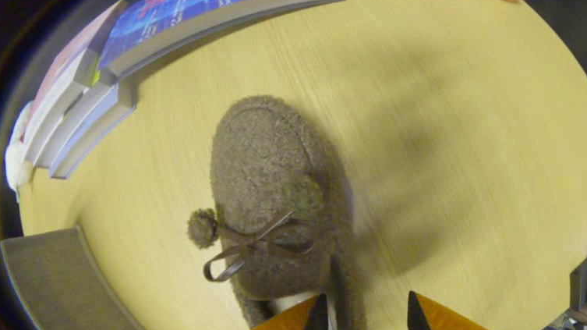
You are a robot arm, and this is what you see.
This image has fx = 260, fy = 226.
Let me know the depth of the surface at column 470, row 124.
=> 19.0 cm.
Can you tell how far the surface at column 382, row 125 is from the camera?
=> 20.0 cm.
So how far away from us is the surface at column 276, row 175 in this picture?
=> 13.7 cm.
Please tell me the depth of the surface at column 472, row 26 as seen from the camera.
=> 22.0 cm.
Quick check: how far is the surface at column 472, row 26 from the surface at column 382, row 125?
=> 22.0 cm.
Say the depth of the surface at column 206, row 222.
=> 13.0 cm.
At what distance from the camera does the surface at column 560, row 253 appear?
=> 14.4 cm.
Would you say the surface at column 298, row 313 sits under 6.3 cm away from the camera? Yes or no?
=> No.
